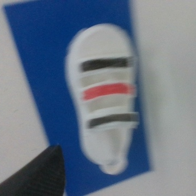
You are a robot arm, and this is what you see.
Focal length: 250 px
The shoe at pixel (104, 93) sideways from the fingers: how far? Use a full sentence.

The arm's lateral step to align the jaws with the shoe at pixel (104, 93) is 2.7 cm left.

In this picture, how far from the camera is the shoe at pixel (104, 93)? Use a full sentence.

Along the camera's viewing axis, the shoe at pixel (104, 93) is 19.7 cm out.

